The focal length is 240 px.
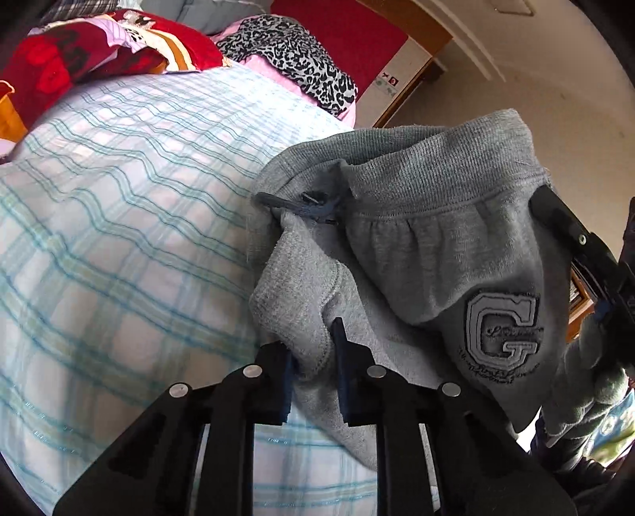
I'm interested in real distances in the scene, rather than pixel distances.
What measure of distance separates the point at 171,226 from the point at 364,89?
3.701m

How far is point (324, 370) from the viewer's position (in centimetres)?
9.6

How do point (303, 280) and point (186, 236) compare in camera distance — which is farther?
point (186, 236)

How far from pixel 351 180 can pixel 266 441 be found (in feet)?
0.458

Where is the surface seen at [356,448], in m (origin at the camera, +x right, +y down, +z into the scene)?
(0.022, 0.097, 0.099)

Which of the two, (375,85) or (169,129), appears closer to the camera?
(169,129)

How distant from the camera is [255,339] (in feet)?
0.385

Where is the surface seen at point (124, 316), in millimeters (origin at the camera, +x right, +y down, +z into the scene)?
(-80, 23, 78)

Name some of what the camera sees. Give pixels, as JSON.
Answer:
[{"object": "grey pants", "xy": [436, 246]}]

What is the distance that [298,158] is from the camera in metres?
0.140

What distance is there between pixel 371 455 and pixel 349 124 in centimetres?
115.9

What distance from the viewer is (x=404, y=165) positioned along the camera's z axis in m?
0.112

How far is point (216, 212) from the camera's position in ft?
0.554

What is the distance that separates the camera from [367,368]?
80mm

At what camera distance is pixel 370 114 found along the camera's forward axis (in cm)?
340.3

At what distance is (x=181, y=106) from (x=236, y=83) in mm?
268

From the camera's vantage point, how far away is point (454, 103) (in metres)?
3.324

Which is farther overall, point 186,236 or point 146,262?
point 186,236
